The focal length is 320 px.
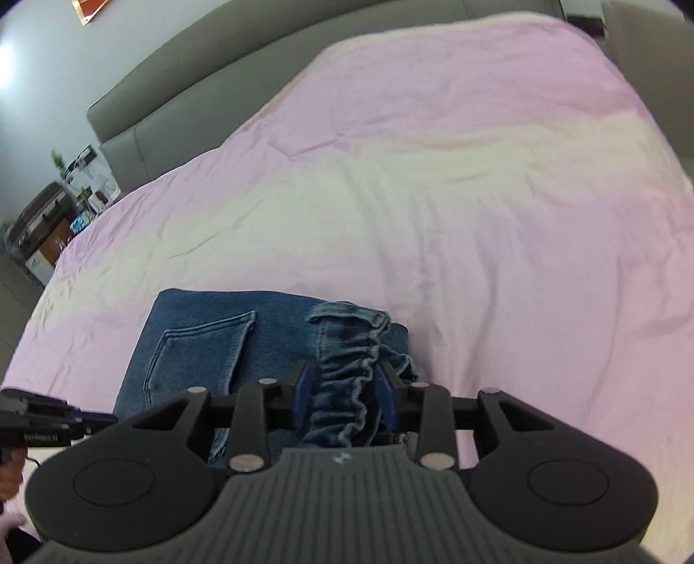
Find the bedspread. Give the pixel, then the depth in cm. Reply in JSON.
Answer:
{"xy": [433, 195], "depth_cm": 35.4}

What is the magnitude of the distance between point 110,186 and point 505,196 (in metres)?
1.870

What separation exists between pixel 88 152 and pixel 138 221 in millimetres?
1201

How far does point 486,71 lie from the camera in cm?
42.8

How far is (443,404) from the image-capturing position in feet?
0.272

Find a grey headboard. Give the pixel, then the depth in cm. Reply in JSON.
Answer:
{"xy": [182, 87], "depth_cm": 86.1}

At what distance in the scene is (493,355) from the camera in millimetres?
219

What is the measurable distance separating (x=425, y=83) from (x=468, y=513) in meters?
0.608

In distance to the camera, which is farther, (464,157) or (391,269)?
(464,157)

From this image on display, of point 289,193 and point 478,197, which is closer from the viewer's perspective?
point 478,197

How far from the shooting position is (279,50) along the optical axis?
2.377 ft

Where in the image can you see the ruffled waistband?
(347, 372)

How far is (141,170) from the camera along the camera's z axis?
1.085 metres

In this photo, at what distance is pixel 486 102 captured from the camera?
0.408 m

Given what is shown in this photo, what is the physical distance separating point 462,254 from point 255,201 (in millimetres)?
351

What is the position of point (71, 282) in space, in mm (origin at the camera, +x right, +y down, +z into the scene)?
(-853, -39, 747)

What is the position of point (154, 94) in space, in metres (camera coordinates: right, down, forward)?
(-0.716, -0.755, 0.892)

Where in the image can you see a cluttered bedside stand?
(57, 216)

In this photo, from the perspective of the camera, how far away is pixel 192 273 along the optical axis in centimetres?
45.3

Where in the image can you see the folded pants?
[195, 347]

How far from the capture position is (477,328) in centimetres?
23.9

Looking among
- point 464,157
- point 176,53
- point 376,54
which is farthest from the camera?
point 176,53
